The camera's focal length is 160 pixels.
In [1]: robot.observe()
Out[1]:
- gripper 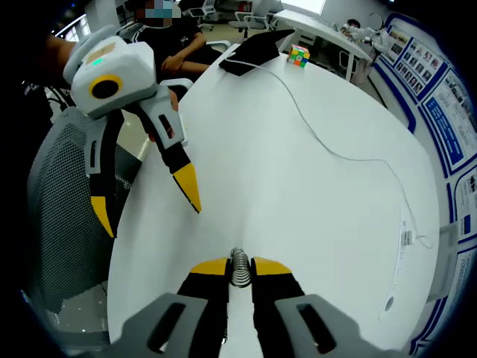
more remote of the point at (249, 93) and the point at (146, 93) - the point at (249, 93)
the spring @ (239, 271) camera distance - 0.097m
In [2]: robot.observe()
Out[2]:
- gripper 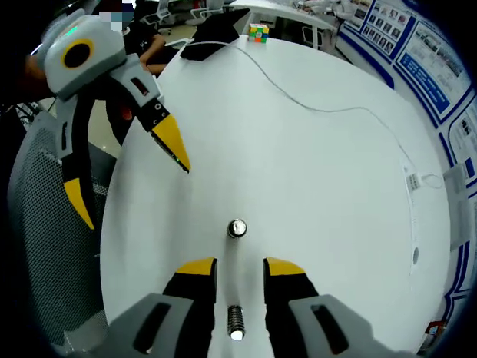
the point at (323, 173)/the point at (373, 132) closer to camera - the point at (323, 173)
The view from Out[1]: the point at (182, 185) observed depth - 0.135m
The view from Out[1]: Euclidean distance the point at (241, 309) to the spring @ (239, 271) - 0.128m
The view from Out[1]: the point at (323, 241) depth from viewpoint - 0.204m
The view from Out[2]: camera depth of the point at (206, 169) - 0.200m
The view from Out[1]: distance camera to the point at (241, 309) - 0.164m
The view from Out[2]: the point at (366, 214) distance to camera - 0.188m
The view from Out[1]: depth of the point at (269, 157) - 0.241m
